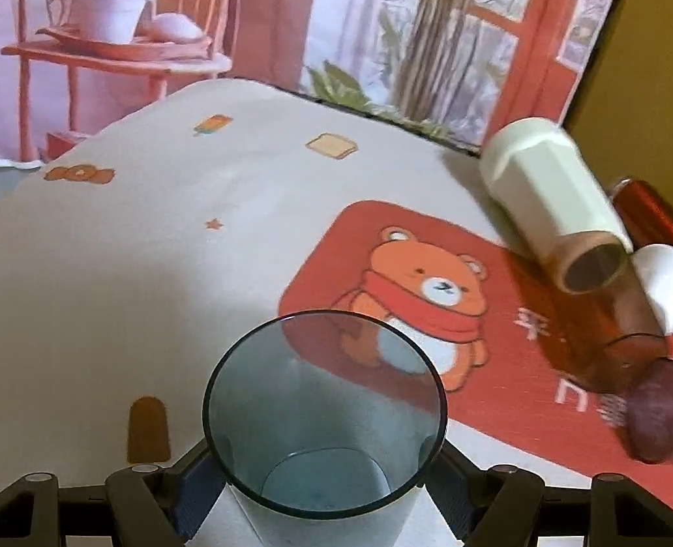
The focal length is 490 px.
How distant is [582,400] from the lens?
0.277m

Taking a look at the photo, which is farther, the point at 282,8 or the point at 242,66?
the point at 242,66

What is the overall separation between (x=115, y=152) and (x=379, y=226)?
238 millimetres

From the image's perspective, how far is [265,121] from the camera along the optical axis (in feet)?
1.539

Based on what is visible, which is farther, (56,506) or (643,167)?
(643,167)

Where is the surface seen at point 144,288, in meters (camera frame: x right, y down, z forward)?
(-0.115, 0.007, 0.277)

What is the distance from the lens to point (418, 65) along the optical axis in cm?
64.2

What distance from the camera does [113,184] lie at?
0.352 m

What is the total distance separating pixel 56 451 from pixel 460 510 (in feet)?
0.613

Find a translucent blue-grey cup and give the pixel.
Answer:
[325, 513]

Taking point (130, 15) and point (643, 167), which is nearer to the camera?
point (643, 167)

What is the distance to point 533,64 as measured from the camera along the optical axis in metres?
0.599

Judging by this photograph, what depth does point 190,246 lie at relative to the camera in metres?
0.312

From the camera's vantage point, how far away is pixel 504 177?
382 millimetres

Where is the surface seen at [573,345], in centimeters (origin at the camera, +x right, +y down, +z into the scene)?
(16.0, 4.5, 29.9)

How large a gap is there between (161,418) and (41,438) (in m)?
0.063

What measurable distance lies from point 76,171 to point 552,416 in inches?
15.66

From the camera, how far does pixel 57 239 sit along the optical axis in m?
0.296
